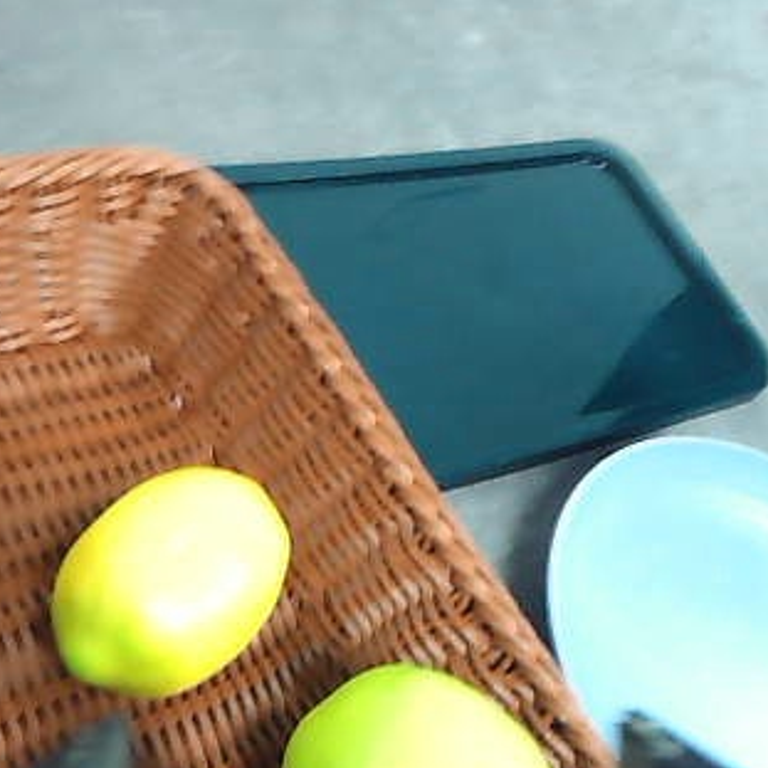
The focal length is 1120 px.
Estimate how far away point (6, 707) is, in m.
0.317
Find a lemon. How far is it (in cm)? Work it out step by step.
Pixel: (171, 579)
Edges: (72, 673), (267, 494)
Apparent span = sqrt((267 - 72)**2 + (673 - 494)**2) = 265 px
Physical span ~ 7.5 cm
Distance = focal length * physical span / apparent span = 1120 * 7.5 / 265 = 31.7 cm
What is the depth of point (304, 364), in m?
0.368
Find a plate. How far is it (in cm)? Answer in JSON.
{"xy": [727, 598], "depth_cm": 46.6}
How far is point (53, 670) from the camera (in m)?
0.329
